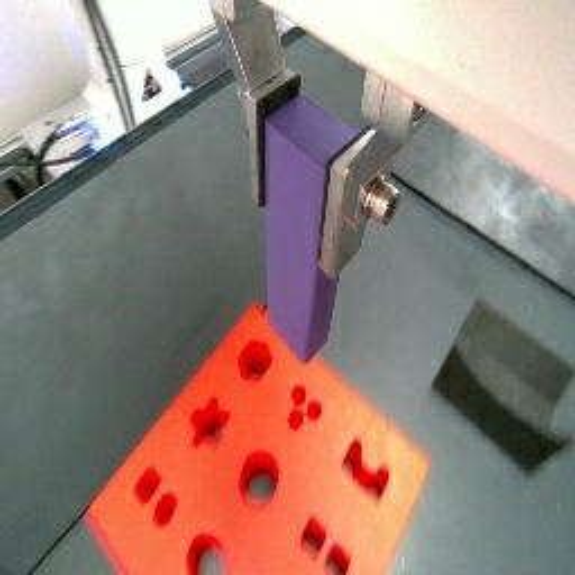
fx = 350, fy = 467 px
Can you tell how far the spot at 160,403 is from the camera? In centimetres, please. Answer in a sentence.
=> The spot at 160,403 appears at a camera distance of 40.1 centimetres.
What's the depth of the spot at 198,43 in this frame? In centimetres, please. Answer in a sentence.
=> Seen from the camera, the spot at 198,43 lies at a depth of 87.1 centimetres.
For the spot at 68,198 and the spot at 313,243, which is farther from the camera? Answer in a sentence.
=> As for the spot at 68,198 and the spot at 313,243, the farther away is the spot at 68,198.
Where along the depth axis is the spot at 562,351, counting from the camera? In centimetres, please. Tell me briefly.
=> The depth of the spot at 562,351 is 45.2 centimetres.
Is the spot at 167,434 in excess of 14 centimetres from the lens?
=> Yes
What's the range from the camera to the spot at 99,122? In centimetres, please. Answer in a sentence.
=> The distance from the camera to the spot at 99,122 comes out to 55.3 centimetres.
